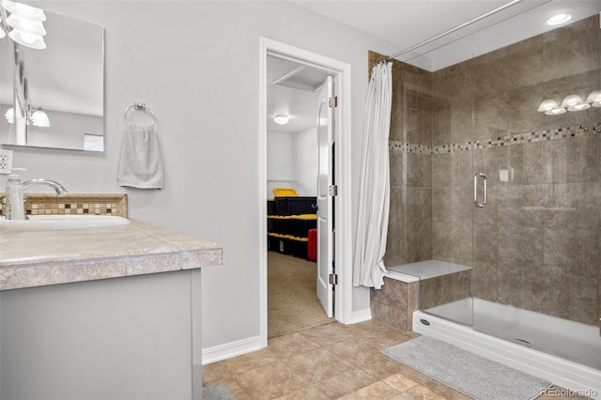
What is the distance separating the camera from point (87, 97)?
1788 mm

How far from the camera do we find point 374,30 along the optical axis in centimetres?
295

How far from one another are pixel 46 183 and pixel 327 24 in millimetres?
2236

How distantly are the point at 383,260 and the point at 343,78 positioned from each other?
1.59 metres

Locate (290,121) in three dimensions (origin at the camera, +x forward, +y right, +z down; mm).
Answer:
(6680, -193, -1536)

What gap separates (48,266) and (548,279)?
2957mm

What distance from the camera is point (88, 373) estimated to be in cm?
64

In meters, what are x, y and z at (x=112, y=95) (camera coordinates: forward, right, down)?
(1.86, -1.03, -0.57)

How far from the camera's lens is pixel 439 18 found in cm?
279

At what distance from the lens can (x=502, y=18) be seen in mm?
2789

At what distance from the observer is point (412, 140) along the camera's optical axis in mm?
3258

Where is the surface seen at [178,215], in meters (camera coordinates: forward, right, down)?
(2.07, -0.74, 0.09)

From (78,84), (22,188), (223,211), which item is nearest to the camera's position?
(22,188)

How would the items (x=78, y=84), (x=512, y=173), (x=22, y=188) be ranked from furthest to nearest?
(x=512, y=173), (x=78, y=84), (x=22, y=188)

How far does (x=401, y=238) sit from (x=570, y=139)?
147 cm

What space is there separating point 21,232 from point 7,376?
66 centimetres

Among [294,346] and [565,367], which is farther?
[294,346]

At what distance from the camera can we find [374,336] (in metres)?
2.57

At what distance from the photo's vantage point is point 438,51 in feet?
10.6

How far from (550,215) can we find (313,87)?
2924mm

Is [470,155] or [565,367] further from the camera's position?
[470,155]

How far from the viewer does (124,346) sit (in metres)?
0.67

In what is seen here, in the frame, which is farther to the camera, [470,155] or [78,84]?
[470,155]
